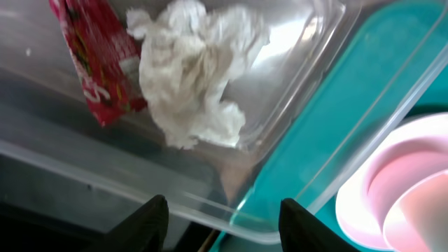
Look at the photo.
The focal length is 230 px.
> The red white-printed wrapper located at 98,57 within 94 millimeters of the fingers' ends?
1: No
2: Yes
1: No
> Must the jaws be moved left so they line up with the white tissue located at 192,77?
1: Yes
2: No
1: Yes
> By how much should the gripper move forward to bring its tips level with the white tissue located at 192,77?
1: 58 millimeters
2: 97 millimeters
2: 97 millimeters
> The gripper needs to line up with the tub located at 294,57; what side-to-side move does that take?
1: right: 63 millimeters
2: left: 63 millimeters
1: right: 63 millimeters
> How much reach is still needed along the approach axis to get level with the tub located at 294,57?
1: 1202 millimeters
2: 140 millimeters
3: 587 millimeters
4: 287 millimeters
2: 140 millimeters
